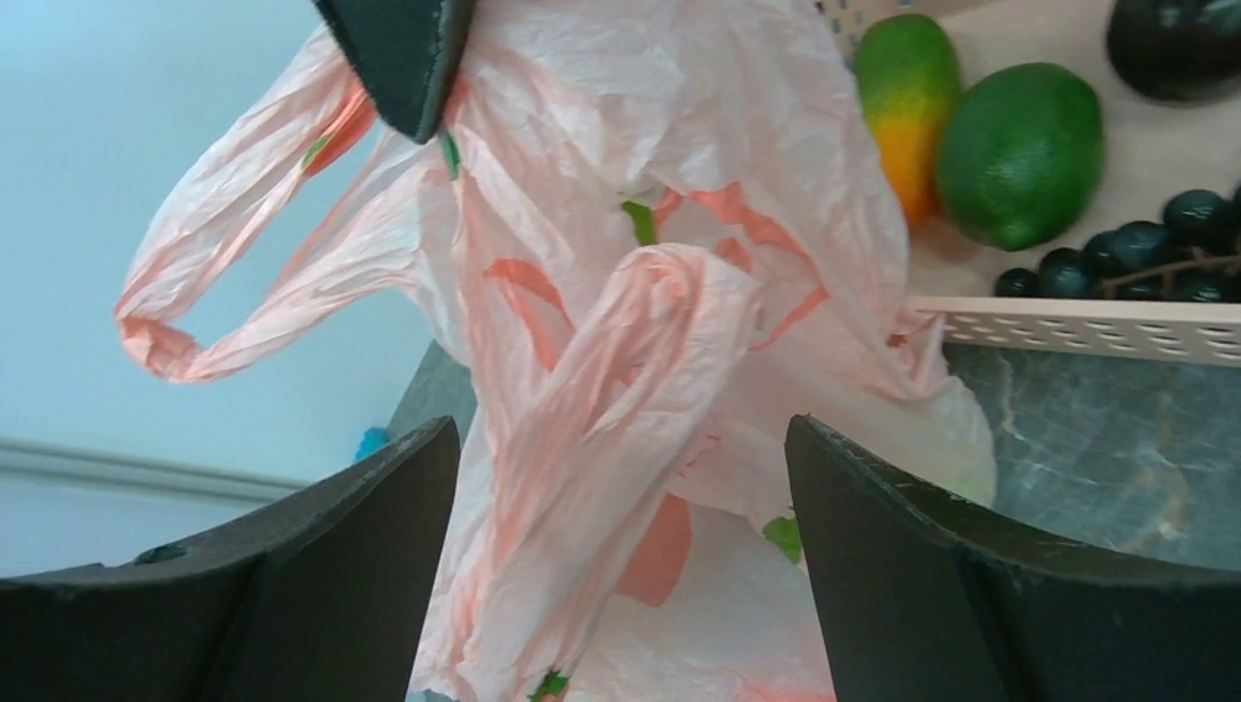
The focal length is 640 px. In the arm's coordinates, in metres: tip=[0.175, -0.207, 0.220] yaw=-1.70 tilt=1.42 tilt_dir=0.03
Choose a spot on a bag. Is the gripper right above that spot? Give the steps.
Bag: at (673, 225)
Where the gripper would land: (622, 431)
Error right in the picture ≈ 0.017 m
Error up in the picture ≈ 0.052 m
Picture right, in the arm's axes = (cos(yaw), sin(yaw)) = (cos(-1.70), sin(-1.70)) = (-0.129, -0.992)
Picture up, in the arm's axes = (-sin(yaw), cos(yaw)) = (0.992, -0.129)
Move = error right · picture right + error up · picture up = 0.017 · (-0.129, -0.992) + 0.052 · (0.992, -0.129) = (0.049, -0.024) m
New position = tip + move = (0.175, -0.207) + (0.049, -0.024) = (0.224, -0.231) m
Length of the move = √(0.049² + (-0.024)²) = 0.055 m
Lined up (within 0.02 m)? 0.055 ≥ 0.02, so no
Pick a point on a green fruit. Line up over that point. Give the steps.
Green fruit: at (1023, 146)
Where the gripper would land: (622, 431)
Error right in the picture ≈ 0.078 m
Error up in the picture ≈ 0.132 m
Picture right, in the arm's axes = (cos(yaw), sin(yaw)) = (cos(-1.70), sin(-1.70)) = (-0.129, -0.992)
Picture up, in the arm's axes = (-sin(yaw), cos(yaw)) = (0.992, -0.129)
Move = error right · picture right + error up · picture up = 0.078 · (-0.129, -0.992) + 0.132 · (0.992, -0.129) = (0.121, -0.094) m
New position = tip + move = (0.175, -0.207) + (0.121, -0.094) = (0.296, -0.301) m
Length of the move = √(0.121² + (-0.094)²) = 0.153 m
Lined up to begin with (within 0.02 m)? 0.153 ≥ 0.02, so no
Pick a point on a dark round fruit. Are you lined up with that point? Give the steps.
Dark round fruit: at (1066, 281)
Where the gripper would land: (622, 431)
Error right in the picture ≈ 0.071 m
Error up in the picture ≈ 0.084 m
Picture right, in the arm's axes = (cos(yaw), sin(yaw)) = (cos(-1.70), sin(-1.70)) = (-0.129, -0.992)
Picture up, in the arm's axes = (-sin(yaw), cos(yaw)) = (0.992, -0.129)
Move = error right · picture right + error up · picture up = 0.071 · (-0.129, -0.992) + 0.084 · (0.992, -0.129) = (0.074, -0.081) m
New position = tip + move = (0.175, -0.207) + (0.074, -0.081) = (0.249, -0.288) m
Length of the move = √(0.074² + (-0.081)²) = 0.110 m
Lined up (within 0.02 m)? 0.110 ≥ 0.02, so no
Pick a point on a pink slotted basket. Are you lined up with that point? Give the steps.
Pink slotted basket: at (1174, 145)
Where the gripper would land: (622, 431)
Error right in the picture ≈ 0.119 m
Error up in the picture ≈ 0.139 m
Picture right, in the arm's axes = (cos(yaw), sin(yaw)) = (cos(-1.70), sin(-1.70)) = (-0.129, -0.992)
Picture up, in the arm's axes = (-sin(yaw), cos(yaw)) = (0.992, -0.129)
Move = error right · picture right + error up · picture up = 0.119 · (-0.129, -0.992) + 0.139 · (0.992, -0.129) = (0.123, -0.136) m
New position = tip + move = (0.175, -0.207) + (0.123, -0.136) = (0.298, -0.343) m
Length of the move = √(0.123² + (-0.136)²) = 0.183 m
Lined up (within 0.02 m)? 0.183 ≥ 0.02, so no
